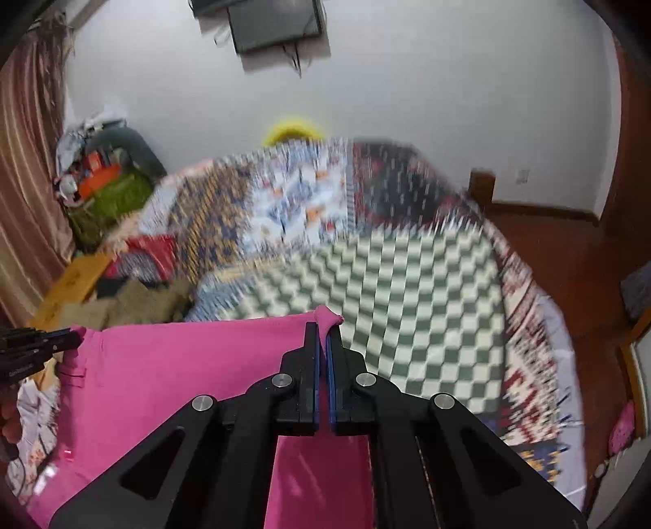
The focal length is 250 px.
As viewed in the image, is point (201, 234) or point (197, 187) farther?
point (197, 187)

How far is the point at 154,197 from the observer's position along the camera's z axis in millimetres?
544

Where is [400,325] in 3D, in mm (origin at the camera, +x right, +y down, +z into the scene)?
(81, 55, 236)

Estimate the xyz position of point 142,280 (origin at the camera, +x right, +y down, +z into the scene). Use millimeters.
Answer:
(-321, 19, 377)

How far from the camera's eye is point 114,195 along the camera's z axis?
1027 millimetres

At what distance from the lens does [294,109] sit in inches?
40.54

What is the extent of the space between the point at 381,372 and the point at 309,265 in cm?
13.9

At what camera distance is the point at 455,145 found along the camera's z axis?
3.359 feet

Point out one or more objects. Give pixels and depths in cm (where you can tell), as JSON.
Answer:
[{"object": "striped curtain", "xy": [29, 162]}, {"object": "white wall", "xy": [447, 101], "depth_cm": 87.6}, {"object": "patchwork quilt", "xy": [407, 285], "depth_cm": 25.9}, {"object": "dark screen", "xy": [272, 24]}, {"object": "yellow ring", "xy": [291, 128]}]

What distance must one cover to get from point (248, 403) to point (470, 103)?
4.502 feet

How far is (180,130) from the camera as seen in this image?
3.686ft

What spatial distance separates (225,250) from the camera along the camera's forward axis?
435mm

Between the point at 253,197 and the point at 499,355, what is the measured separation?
470mm

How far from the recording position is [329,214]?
37.2 cm

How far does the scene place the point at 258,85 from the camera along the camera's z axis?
94.8 cm

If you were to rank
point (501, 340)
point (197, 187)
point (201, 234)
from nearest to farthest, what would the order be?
point (501, 340)
point (201, 234)
point (197, 187)

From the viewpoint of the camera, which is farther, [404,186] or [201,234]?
[201,234]

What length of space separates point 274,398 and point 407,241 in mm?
259
